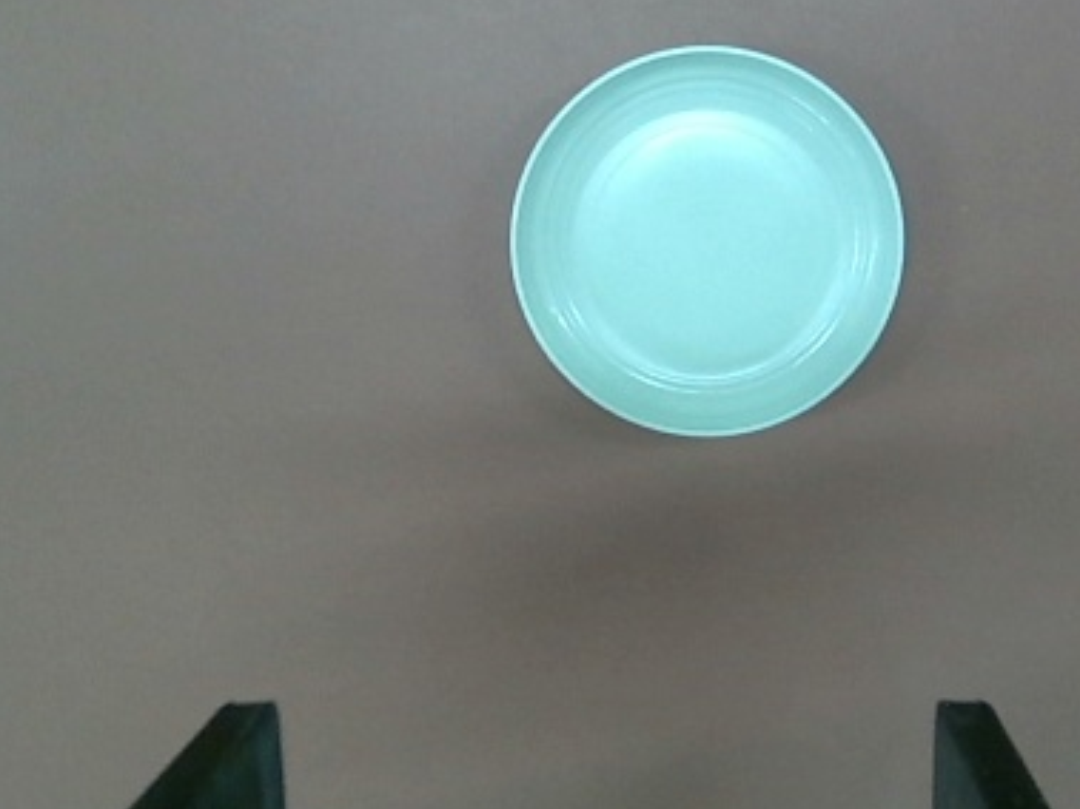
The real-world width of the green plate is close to 20 centimeters.
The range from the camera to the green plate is 57 centimeters.
